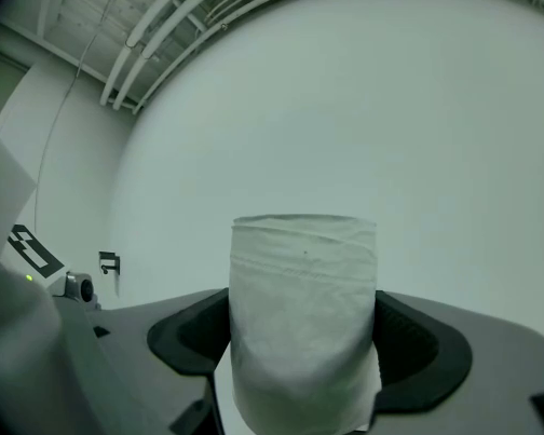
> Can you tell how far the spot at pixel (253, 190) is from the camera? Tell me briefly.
The camera is separated from the spot at pixel (253, 190) by 27.6 centimetres.
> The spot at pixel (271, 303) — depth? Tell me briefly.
The spot at pixel (271, 303) is at a depth of 5.7 centimetres.
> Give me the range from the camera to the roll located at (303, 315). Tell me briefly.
From the viewpoint of this photo, the roll located at (303, 315) is 5.4 centimetres away.
